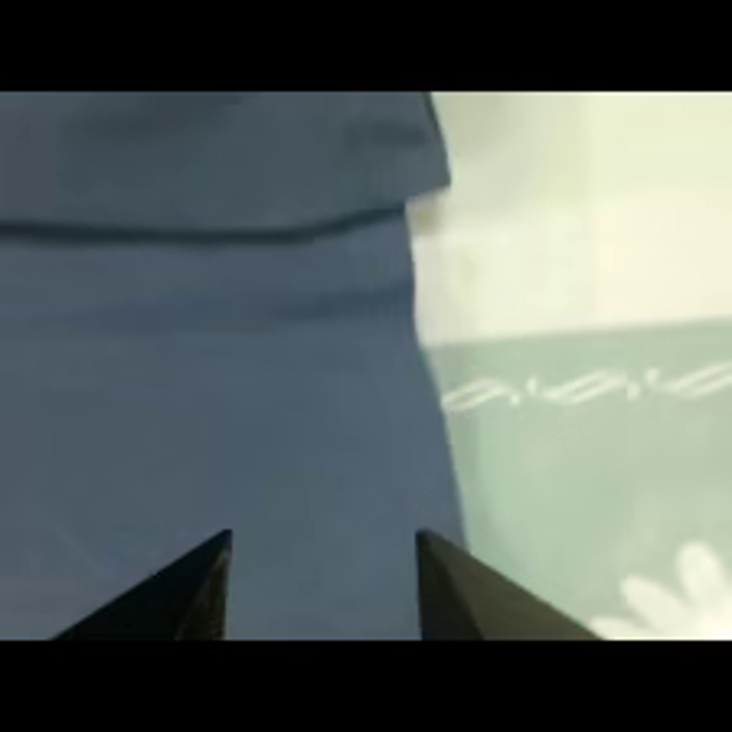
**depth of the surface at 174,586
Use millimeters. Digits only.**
154

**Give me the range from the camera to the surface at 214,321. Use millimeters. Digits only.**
294

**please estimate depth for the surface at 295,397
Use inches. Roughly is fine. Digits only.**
11

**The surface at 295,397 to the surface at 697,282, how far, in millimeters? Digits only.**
146

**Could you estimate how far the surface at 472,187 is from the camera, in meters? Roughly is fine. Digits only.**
0.26

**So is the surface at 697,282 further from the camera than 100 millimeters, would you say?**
Yes.

